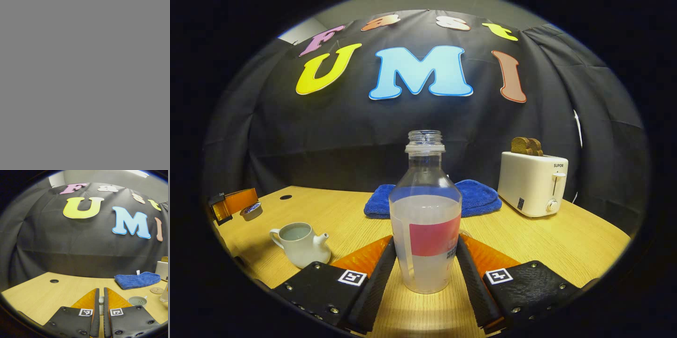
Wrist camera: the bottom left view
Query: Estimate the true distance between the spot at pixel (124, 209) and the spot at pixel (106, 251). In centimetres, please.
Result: A string stretched from the spot at pixel (124, 209) to the spot at pixel (106, 251) would measure 48.8 cm.
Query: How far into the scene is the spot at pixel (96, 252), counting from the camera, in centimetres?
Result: Relative to the camera, the spot at pixel (96, 252) sits at a depth of 52.7 cm.
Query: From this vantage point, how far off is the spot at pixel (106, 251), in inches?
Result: The spot at pixel (106, 251) appears at a camera distance of 20.3 in.
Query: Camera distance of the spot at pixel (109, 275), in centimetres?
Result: In this image, the depth of the spot at pixel (109, 275) is roughly 51.9 cm.
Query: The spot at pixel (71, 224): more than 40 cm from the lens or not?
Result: yes
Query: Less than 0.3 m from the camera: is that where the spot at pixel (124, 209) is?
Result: no
